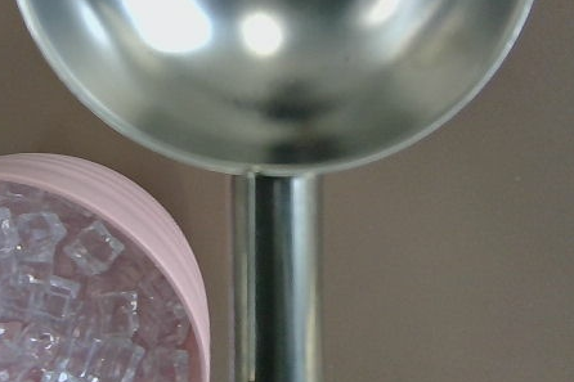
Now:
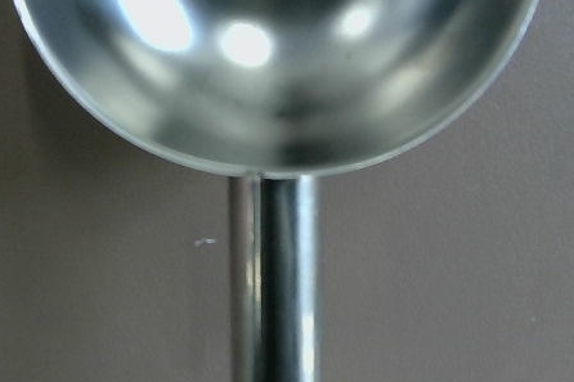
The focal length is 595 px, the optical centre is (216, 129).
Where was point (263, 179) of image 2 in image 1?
moved
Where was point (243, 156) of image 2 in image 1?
moved
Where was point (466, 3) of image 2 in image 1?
moved
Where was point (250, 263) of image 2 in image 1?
moved
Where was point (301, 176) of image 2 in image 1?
moved
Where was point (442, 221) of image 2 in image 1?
out of view
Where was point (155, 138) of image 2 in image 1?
moved
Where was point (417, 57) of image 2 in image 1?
moved
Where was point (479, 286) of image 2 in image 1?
out of view
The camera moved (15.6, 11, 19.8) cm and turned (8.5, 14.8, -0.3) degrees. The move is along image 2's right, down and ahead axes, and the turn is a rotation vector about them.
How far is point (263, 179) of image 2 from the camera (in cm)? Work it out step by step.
Match in image 1: it moved, so can't triangulate
Depth ≈ 10.7 cm
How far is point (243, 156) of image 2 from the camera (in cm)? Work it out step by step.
Match in image 1: it moved, so can't triangulate
Depth ≈ 11.0 cm
